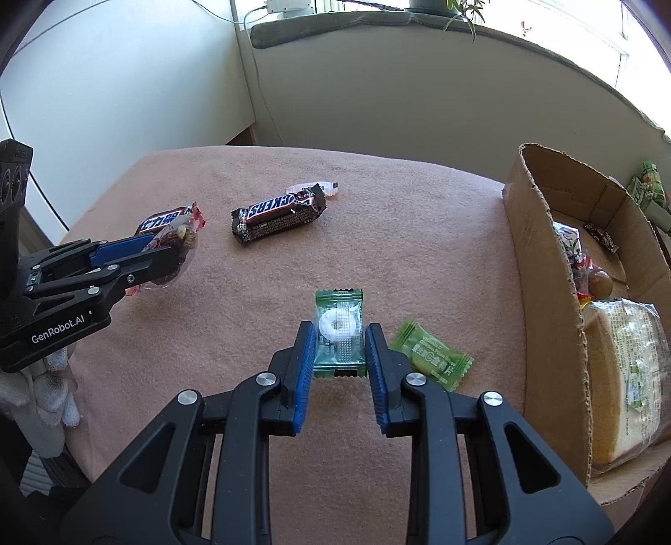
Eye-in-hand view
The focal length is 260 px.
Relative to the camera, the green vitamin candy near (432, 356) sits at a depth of 12.9 cm.
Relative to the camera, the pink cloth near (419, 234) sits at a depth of 18.9 cm.
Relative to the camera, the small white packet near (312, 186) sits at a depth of 22.7 cm.
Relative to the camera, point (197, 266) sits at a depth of 18.9 cm.
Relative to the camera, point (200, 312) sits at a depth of 16.4 cm.
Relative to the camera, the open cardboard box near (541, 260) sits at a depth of 11.7 cm.
